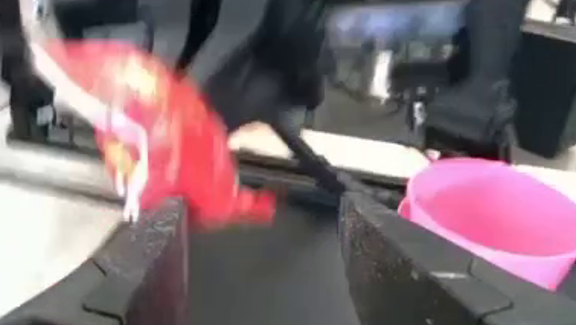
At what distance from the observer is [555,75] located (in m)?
2.387

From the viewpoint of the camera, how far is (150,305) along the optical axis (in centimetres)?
7.1

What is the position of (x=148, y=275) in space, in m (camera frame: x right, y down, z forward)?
(-0.020, 0.016, 0.069)

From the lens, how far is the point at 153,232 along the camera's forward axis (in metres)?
0.082

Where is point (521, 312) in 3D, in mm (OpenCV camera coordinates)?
(27, 18, 65)

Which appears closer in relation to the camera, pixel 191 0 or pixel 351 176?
pixel 191 0

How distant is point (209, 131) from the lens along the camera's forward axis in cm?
14.4

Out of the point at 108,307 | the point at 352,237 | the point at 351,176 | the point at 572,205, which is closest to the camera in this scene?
the point at 108,307

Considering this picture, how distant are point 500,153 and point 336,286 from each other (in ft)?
0.727

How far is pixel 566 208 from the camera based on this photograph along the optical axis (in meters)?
0.473

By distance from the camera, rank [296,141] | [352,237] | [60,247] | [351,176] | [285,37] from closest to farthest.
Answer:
[352,237]
[285,37]
[60,247]
[296,141]
[351,176]

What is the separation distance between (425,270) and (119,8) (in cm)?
19.9

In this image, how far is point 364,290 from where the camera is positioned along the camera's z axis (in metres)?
0.096

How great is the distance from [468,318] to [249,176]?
1.956ft

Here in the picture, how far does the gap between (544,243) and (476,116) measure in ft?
0.456

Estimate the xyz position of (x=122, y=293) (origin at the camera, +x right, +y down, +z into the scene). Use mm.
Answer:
(-22, 17, 63)

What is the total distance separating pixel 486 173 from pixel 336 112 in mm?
2266

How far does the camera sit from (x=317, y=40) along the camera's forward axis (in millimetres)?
191

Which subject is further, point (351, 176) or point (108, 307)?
point (351, 176)

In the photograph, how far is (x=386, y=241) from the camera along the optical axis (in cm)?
8.6

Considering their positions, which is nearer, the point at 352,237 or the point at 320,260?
the point at 352,237

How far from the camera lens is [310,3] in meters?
0.184

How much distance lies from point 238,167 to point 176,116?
1.798 ft
